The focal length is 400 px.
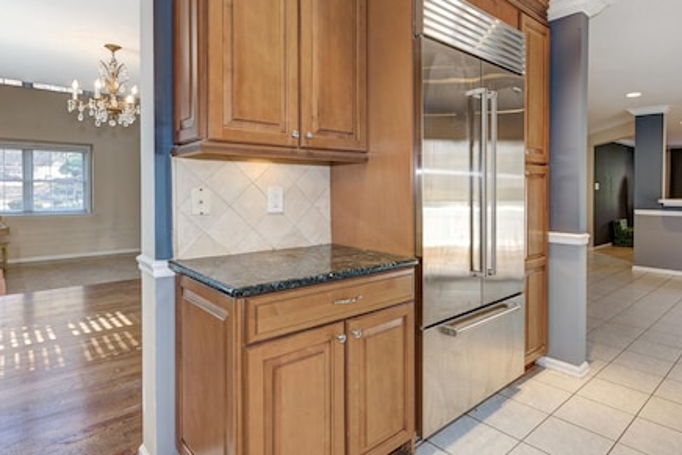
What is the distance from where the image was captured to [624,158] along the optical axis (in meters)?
9.60

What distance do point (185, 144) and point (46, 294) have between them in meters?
4.54

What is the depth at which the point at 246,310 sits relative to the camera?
4.45 ft

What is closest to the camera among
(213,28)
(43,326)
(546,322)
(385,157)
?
(213,28)

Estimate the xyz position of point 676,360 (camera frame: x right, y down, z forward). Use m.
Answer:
(2.49, 0.98, 2.74)

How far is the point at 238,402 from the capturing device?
138 cm

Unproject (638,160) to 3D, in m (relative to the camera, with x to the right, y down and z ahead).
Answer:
(4.72, -1.06, 5.79)

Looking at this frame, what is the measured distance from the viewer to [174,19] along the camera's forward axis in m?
1.79

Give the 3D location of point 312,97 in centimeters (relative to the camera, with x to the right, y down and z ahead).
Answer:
(-12, -60, 184)

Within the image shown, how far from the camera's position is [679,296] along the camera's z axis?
14.4 ft

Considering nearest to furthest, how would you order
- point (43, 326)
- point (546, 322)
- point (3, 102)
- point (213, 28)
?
point (213, 28), point (546, 322), point (43, 326), point (3, 102)

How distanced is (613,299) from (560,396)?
2.71m

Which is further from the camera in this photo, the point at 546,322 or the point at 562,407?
the point at 546,322

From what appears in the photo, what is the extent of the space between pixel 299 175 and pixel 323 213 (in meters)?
0.25

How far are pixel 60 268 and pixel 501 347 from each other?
7206 mm

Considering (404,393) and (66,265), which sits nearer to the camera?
(404,393)

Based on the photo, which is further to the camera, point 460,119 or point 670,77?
point 670,77

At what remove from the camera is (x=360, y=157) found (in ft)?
6.60

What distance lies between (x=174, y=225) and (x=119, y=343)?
219 centimetres

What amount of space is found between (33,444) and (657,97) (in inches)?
275

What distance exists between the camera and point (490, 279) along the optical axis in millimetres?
2123

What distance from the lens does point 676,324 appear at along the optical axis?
3.47 metres

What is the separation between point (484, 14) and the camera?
80.3 inches
